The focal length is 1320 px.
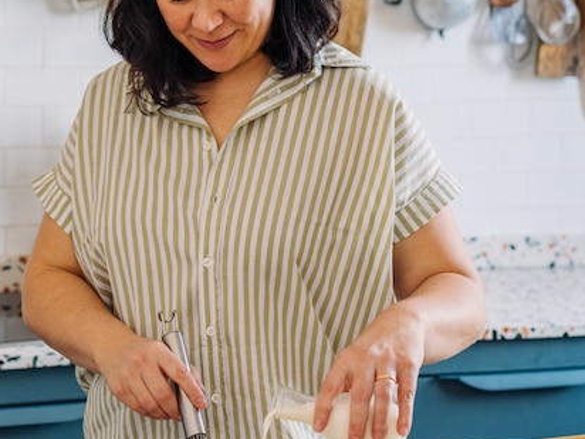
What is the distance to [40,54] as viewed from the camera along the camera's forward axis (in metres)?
2.79

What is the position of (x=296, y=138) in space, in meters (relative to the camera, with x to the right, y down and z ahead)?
(0.00, -0.09, 1.48)

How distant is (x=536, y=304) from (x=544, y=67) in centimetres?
71

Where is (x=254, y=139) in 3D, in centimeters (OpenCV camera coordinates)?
(-4, -9, 149)

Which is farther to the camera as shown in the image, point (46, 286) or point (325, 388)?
point (46, 286)

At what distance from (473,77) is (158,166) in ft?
5.65

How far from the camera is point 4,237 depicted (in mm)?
2795

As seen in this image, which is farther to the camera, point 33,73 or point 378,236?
point 33,73

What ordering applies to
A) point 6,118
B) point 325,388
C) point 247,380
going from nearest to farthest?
1. point 325,388
2. point 247,380
3. point 6,118

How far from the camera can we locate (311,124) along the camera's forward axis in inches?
58.6

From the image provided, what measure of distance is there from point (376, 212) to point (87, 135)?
1.20 ft

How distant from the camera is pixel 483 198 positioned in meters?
3.14

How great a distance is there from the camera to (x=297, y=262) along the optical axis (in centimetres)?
148

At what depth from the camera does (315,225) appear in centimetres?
148

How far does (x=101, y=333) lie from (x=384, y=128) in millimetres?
387

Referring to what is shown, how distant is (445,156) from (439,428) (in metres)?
0.81

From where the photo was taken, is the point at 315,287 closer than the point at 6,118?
Yes

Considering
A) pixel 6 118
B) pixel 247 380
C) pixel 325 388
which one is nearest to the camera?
pixel 325 388

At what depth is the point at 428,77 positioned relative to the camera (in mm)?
3076

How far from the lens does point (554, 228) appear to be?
10.5 feet

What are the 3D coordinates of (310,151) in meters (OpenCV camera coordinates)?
(0.02, -0.08, 1.48)

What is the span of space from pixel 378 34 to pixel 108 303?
5.21 ft

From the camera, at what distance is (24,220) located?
2802 millimetres
